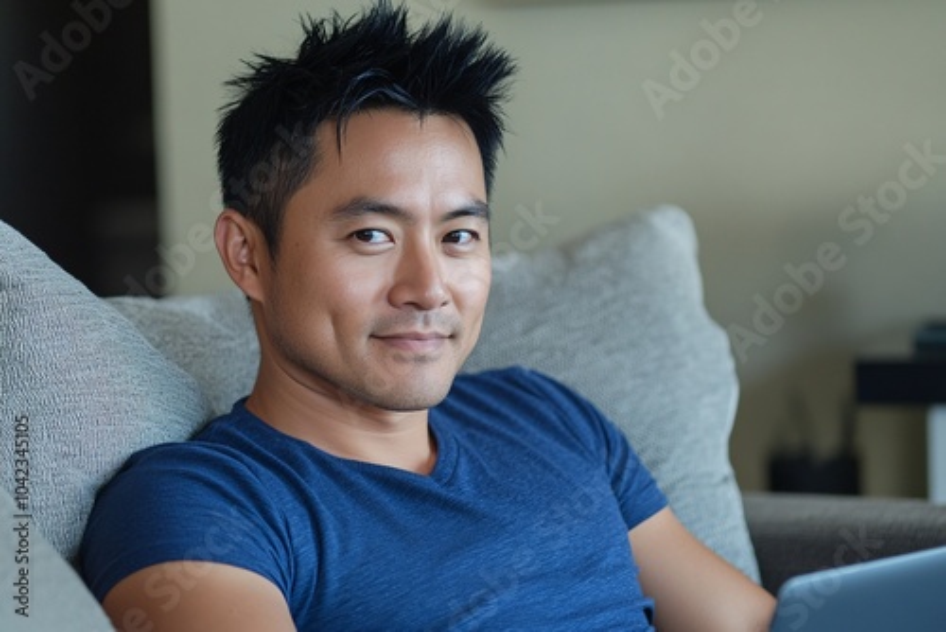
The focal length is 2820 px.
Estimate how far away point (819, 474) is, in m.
3.176
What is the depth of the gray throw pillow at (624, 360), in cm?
216.8
